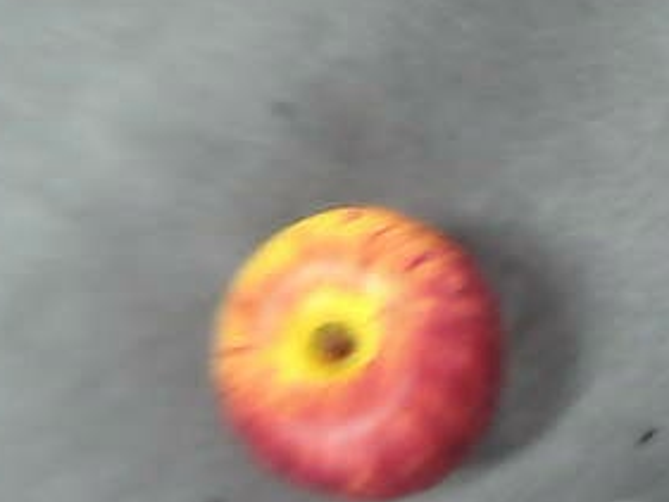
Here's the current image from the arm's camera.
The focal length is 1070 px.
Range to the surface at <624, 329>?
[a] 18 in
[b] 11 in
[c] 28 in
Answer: b
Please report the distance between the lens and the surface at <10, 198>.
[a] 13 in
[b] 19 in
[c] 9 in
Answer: a
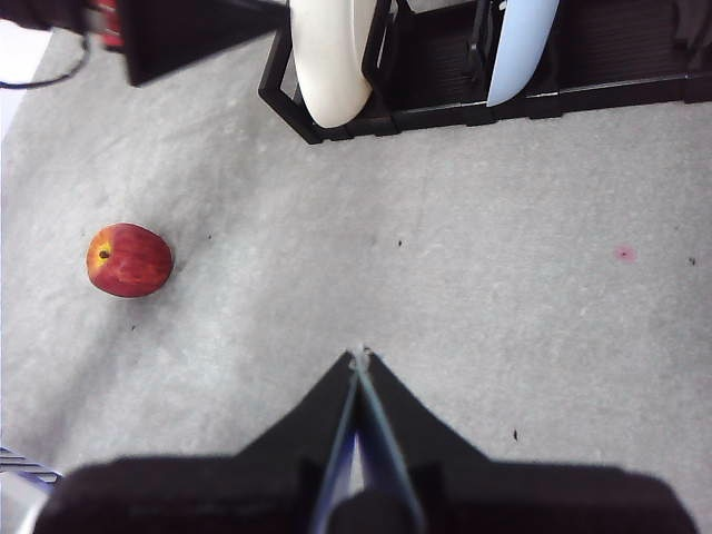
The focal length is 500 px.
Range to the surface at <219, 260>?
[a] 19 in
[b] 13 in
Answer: a
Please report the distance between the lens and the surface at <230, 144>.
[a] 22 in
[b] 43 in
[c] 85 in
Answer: a
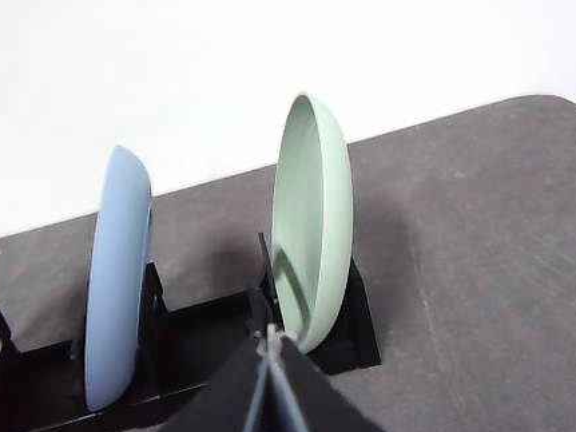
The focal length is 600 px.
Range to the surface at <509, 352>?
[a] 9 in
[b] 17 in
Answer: b
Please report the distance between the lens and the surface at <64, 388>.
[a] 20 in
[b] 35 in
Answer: a
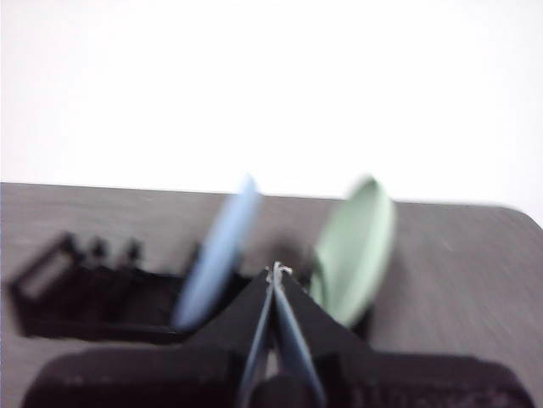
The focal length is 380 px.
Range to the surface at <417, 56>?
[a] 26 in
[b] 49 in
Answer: a
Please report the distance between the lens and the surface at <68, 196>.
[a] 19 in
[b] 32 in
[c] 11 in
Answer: b
